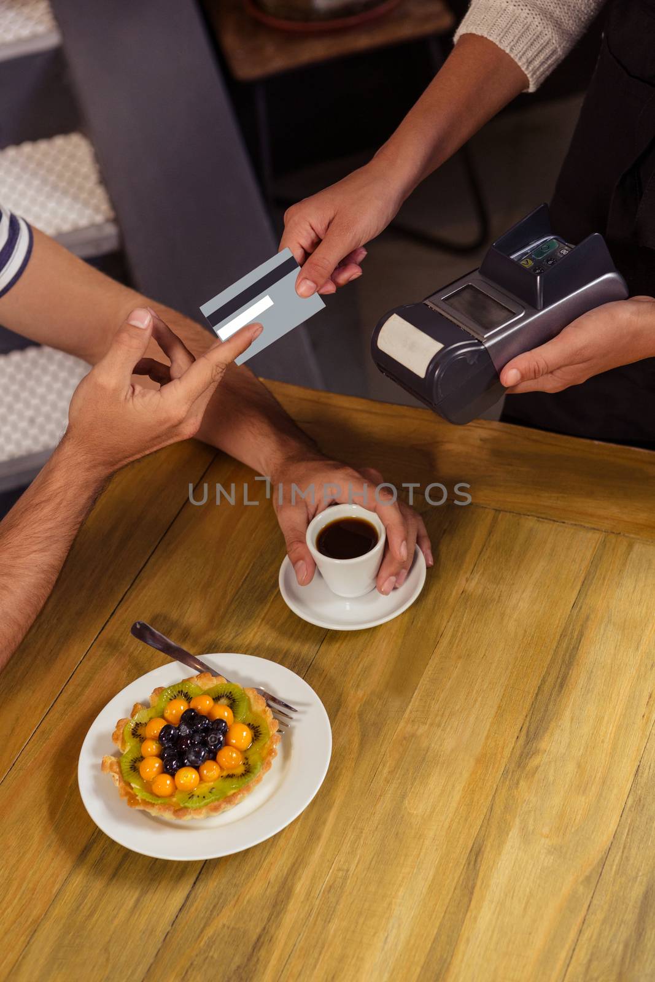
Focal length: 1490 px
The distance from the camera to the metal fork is 1.168 m.
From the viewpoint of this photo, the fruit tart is 1.083 m away.
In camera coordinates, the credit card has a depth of 1.222 m.
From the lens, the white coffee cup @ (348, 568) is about 1.179 m away.
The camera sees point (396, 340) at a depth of 1.156 m.
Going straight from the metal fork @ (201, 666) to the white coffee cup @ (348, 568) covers 0.139 m.
